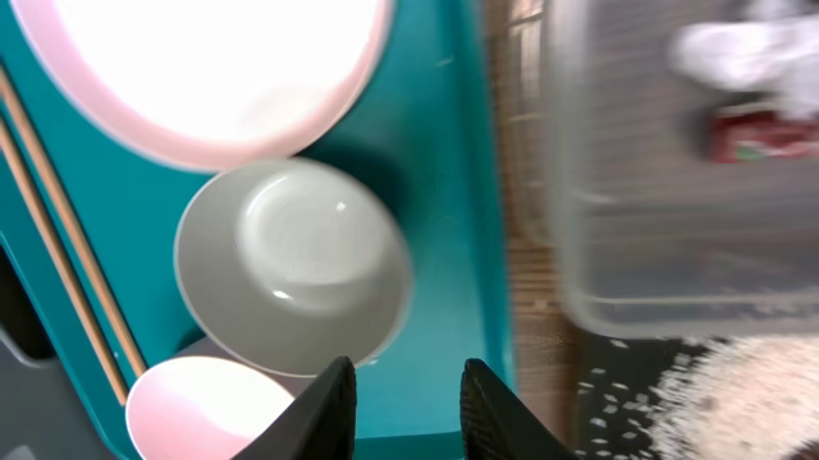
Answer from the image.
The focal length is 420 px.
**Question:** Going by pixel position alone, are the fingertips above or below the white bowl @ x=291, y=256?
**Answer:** Below

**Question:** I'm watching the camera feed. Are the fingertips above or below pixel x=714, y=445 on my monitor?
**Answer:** Above

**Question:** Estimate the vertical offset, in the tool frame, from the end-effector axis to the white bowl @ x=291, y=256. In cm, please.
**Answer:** down by 4.7

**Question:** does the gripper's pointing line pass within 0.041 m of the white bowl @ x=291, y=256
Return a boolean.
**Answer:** False

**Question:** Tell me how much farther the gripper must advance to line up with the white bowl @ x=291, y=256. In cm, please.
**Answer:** 14.7

